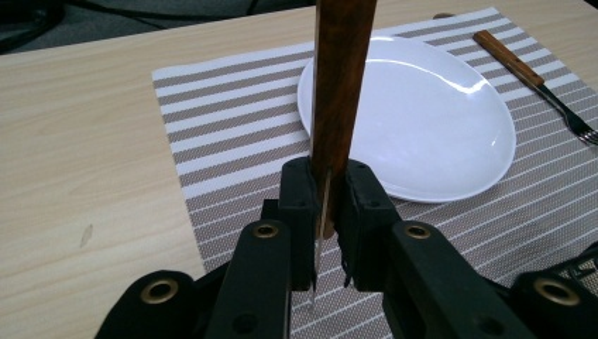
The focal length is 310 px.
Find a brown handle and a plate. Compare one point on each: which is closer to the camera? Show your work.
Brown handle: at (484, 38), depth ~ 36.3 cm
Plate: at (435, 141), depth ~ 27.6 cm
Compare the depths: 27.6 < 36.3
Answer: plate
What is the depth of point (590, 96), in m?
0.336
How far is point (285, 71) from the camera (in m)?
0.317
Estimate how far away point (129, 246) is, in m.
0.209
